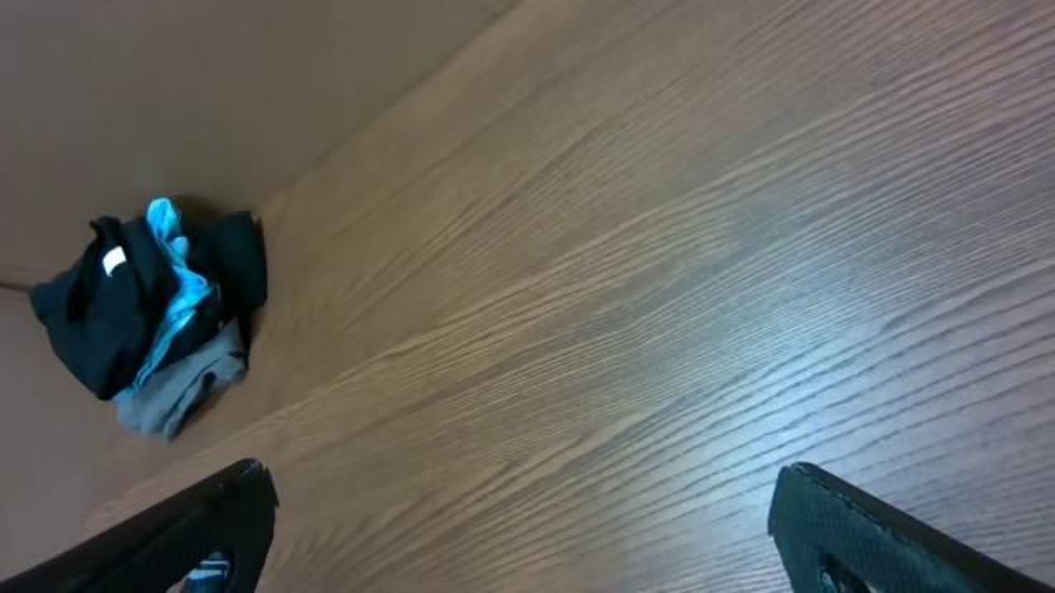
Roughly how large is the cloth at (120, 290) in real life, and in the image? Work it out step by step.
Physical span ≈ 20.4 cm
Endpoints: (61, 357), (159, 248)
Span in pixels = √((159 − 61)² + (357 − 248)²) = 147 px
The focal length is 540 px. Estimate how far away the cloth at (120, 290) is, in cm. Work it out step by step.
Distance from the camera = focal length × physical span / span in pixels = 540 × 20.4 / 147 = 74.9 cm
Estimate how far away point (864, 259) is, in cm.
36.5
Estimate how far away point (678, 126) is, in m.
0.483
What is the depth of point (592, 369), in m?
0.451
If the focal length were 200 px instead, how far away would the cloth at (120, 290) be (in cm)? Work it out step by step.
Distance from the camera = focal length × physical span / span in pixels = 200 × 20.4 / 147 = 27.8 cm
